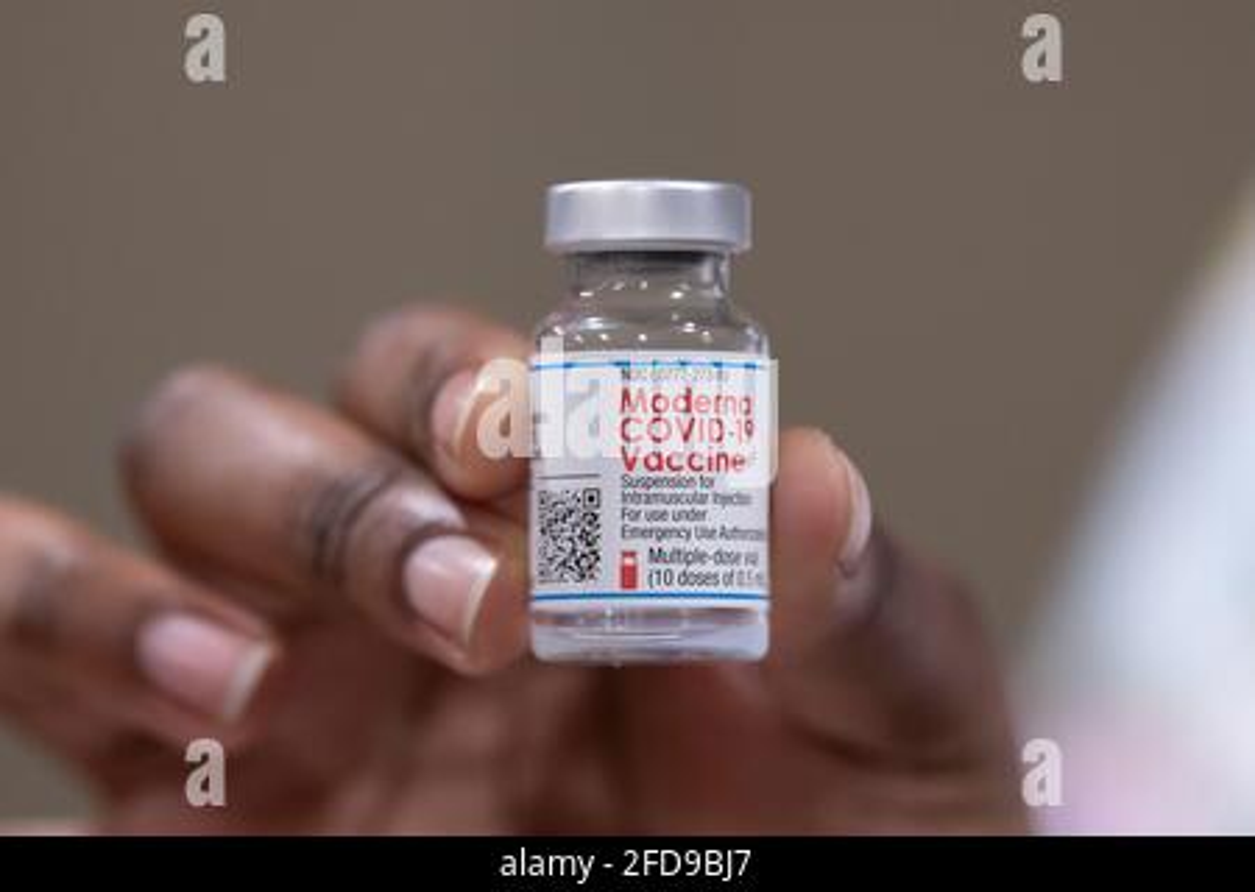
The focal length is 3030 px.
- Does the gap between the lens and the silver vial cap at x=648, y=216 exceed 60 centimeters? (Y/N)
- N
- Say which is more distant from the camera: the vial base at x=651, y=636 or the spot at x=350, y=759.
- the spot at x=350, y=759
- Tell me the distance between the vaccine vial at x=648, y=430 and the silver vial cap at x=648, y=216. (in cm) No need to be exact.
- 2 centimeters
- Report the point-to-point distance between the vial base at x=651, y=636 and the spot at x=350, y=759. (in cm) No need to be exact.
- 8 centimeters
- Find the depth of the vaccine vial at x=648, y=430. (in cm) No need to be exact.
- 30 centimeters
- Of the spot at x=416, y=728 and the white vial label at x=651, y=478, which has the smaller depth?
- the white vial label at x=651, y=478
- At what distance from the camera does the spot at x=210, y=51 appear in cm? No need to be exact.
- 35 centimeters
